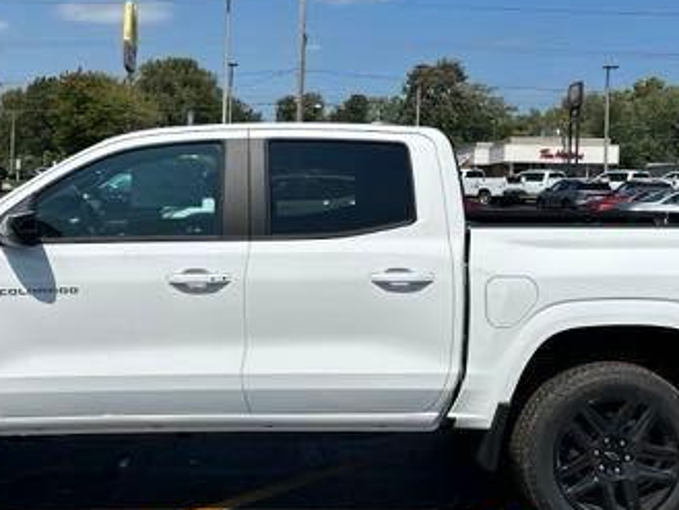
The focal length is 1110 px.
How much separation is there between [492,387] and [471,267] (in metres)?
0.54

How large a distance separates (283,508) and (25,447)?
1.85 meters

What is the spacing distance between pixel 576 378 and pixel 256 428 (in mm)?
1438

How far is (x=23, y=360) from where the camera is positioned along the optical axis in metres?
4.70

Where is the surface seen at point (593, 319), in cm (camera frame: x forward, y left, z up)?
(500, -111, -28)

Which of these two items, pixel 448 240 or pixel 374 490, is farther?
pixel 374 490

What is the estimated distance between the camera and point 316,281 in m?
4.80

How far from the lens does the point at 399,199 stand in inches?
197

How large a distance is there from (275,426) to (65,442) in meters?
2.18

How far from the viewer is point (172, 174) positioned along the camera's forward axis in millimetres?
4902

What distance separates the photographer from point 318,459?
21.2 feet

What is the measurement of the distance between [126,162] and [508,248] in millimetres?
1737

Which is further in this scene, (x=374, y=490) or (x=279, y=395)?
(x=374, y=490)

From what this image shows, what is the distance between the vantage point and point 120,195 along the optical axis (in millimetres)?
4851

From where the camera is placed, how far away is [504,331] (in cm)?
497

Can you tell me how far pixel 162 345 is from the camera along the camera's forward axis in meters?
4.76

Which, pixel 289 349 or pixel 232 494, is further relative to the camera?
pixel 232 494

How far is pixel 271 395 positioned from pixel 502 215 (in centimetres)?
156

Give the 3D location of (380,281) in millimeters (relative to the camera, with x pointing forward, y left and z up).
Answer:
(4828, -175, -114)

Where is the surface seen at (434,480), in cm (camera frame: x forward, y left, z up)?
(612, -50, -121)

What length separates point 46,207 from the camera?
479 centimetres
